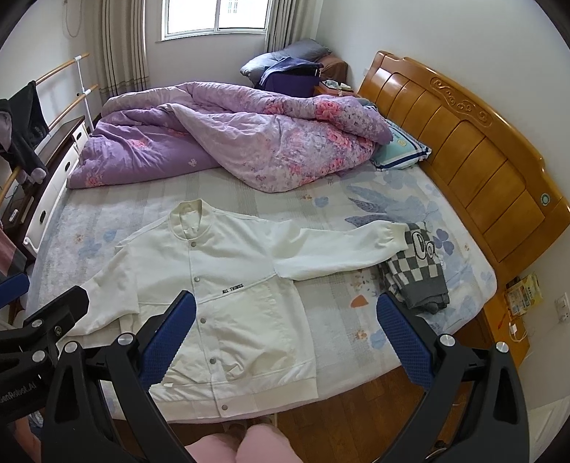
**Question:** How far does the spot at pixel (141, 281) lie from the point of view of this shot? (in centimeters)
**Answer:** 58.0 cm

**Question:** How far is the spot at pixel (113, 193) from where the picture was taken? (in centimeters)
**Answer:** 78.1 cm

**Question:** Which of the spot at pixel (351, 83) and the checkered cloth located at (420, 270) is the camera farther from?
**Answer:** the spot at pixel (351, 83)

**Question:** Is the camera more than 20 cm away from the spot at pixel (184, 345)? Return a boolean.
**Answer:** true

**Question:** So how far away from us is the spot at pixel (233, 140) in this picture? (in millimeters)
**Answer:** 877 mm

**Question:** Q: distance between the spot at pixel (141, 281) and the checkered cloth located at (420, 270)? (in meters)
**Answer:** 0.932 m

